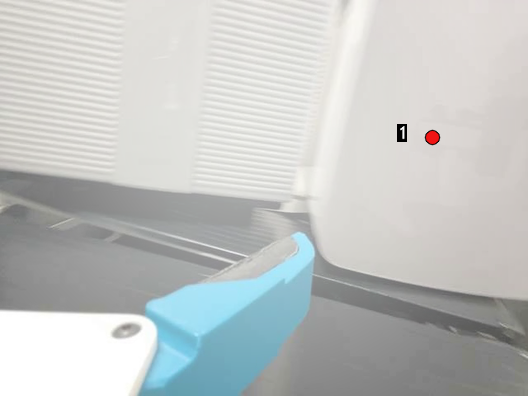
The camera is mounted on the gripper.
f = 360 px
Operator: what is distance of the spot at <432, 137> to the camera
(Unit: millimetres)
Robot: around 265mm
